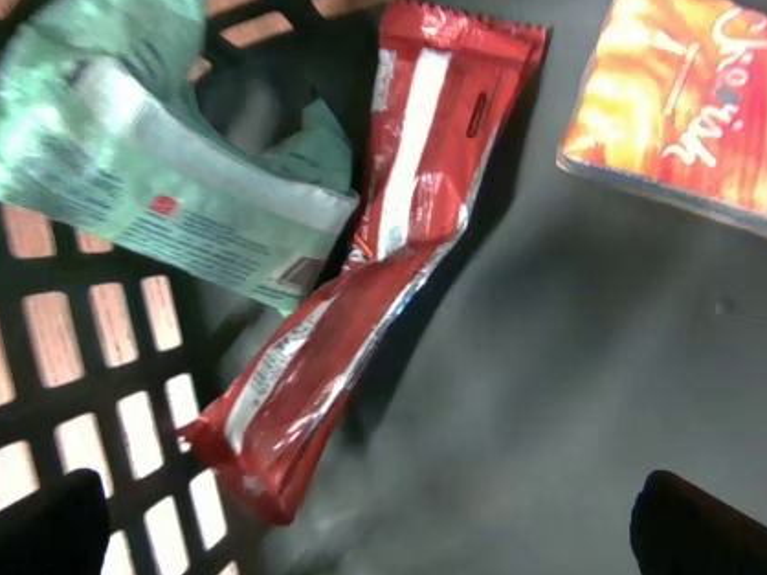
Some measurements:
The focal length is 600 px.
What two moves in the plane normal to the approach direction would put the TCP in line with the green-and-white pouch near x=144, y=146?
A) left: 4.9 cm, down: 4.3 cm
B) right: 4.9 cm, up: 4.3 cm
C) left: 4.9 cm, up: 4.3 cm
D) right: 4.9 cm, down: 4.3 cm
C) left: 4.9 cm, up: 4.3 cm
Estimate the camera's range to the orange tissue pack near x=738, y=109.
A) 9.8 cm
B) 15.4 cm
B) 15.4 cm
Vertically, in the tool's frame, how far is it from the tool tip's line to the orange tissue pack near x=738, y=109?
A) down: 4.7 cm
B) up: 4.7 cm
B) up: 4.7 cm
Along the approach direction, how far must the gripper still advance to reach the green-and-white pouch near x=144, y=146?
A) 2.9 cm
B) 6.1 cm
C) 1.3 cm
B) 6.1 cm
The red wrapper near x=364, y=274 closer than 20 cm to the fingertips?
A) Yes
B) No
A) Yes
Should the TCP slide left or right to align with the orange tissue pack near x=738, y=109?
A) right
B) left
A) right
